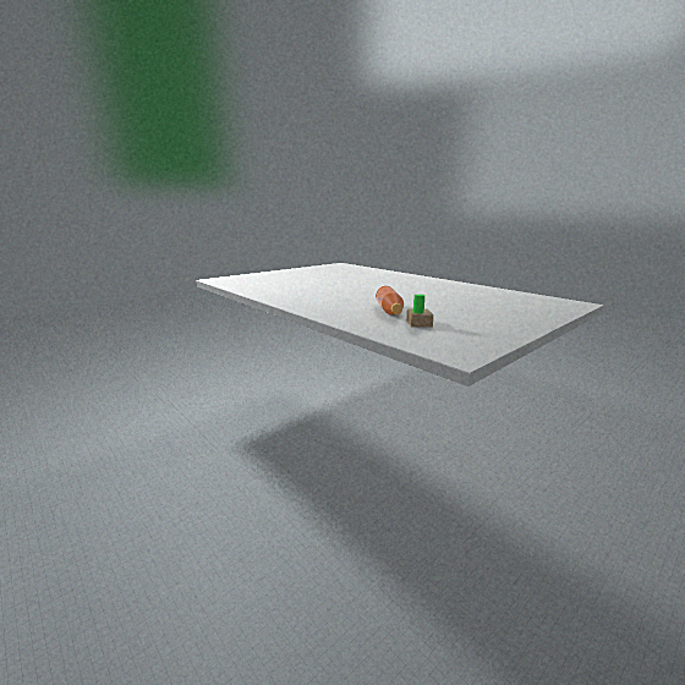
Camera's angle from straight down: 71 degrees
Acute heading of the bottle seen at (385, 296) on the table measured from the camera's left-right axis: 85 degrees
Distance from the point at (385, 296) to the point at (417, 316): 14 centimetres
